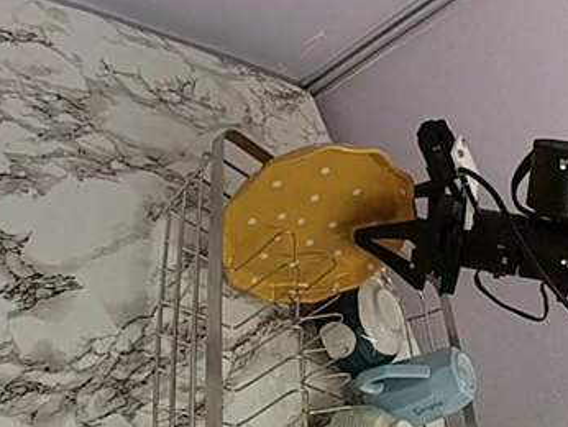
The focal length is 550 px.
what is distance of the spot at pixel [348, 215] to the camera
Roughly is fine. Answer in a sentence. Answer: I'd say 21 inches.
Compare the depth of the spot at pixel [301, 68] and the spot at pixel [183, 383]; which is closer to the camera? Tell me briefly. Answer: Closer: the spot at pixel [183, 383]
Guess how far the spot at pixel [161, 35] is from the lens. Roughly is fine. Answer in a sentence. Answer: I'd estimate 26 inches.
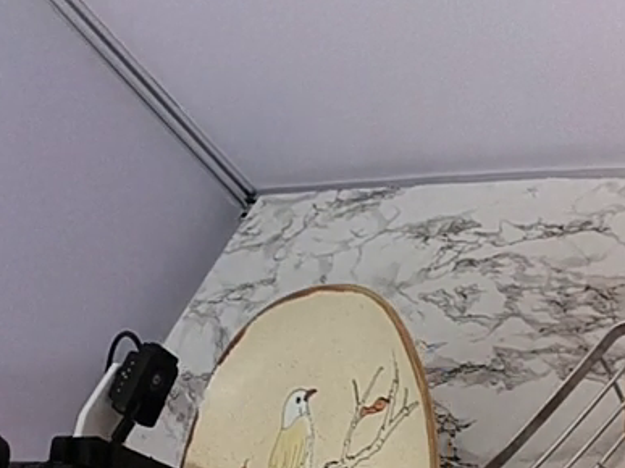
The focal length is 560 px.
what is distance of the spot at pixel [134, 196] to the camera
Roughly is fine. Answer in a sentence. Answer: I'd say 34 inches.
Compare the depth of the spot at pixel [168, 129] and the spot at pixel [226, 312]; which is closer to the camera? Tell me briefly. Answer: Closer: the spot at pixel [226, 312]
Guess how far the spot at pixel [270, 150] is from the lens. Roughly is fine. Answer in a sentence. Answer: I'd estimate 33 inches.
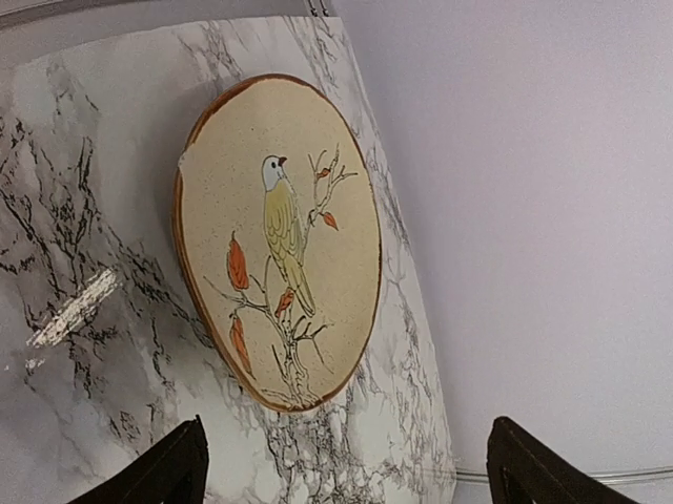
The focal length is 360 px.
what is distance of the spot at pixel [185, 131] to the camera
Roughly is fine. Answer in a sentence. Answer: I'd say 6 inches.
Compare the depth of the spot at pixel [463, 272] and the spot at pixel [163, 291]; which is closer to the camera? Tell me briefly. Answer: Closer: the spot at pixel [163, 291]
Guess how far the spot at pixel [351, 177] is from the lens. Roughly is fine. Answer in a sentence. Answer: I'd estimate 11 inches.
